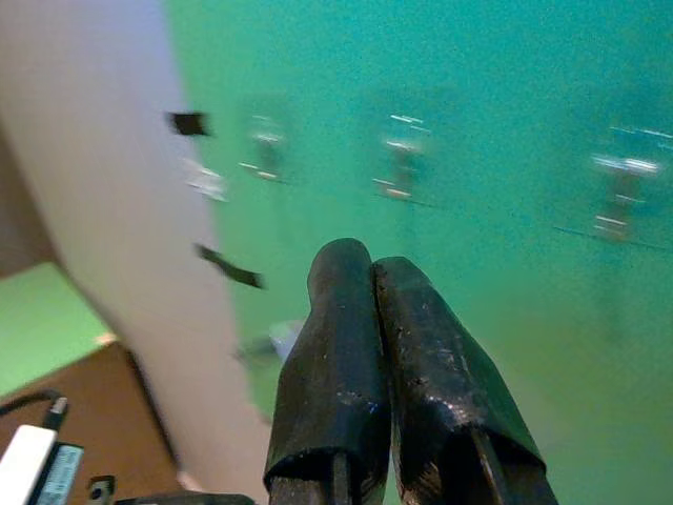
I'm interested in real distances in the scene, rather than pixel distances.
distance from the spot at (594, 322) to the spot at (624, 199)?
2.1 inches.
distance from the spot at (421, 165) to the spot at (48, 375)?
29.3 inches.
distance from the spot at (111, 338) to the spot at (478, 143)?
30.3 inches.
